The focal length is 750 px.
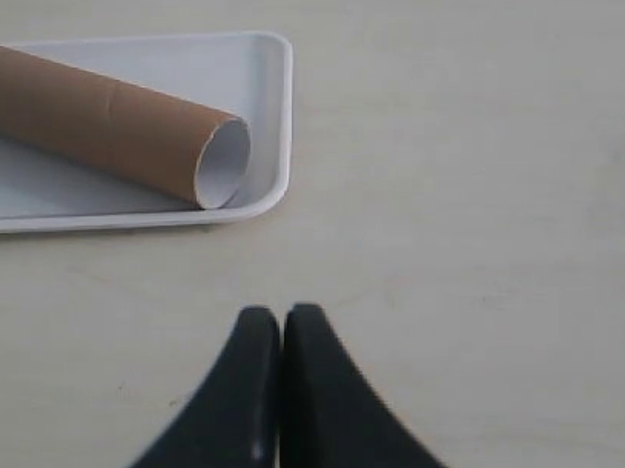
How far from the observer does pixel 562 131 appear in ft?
1.418

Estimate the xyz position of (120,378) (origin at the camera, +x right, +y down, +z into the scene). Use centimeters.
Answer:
(-8.1, 6.1, 32.6)

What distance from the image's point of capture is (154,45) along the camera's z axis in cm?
52.9

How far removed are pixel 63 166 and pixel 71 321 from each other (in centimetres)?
12.0

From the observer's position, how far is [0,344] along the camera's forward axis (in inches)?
13.53

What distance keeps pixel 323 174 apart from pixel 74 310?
0.149 m

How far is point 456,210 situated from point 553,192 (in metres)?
0.052

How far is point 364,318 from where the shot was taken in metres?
0.341

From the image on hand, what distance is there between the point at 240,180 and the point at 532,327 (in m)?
0.169

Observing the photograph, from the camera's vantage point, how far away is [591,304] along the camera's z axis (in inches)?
13.32

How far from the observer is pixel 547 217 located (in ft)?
1.249

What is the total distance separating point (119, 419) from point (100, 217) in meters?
0.120

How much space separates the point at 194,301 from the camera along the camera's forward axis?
0.354 m

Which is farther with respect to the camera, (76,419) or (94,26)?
(94,26)

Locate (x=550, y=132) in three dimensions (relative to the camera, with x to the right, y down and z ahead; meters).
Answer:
(0.135, -0.058, 0.431)

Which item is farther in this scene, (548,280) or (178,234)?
(178,234)

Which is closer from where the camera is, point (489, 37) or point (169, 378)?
point (169, 378)

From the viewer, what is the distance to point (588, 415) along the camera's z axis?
299 millimetres

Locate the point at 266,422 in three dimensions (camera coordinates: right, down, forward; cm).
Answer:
(-0.5, 2.1, 8.7)

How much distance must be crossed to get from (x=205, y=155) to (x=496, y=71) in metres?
0.212

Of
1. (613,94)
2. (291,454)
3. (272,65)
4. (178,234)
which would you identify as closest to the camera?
(291,454)

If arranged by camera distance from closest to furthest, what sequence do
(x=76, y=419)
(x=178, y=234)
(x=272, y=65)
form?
(x=76, y=419), (x=178, y=234), (x=272, y=65)

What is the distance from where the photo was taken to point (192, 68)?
1.664 ft
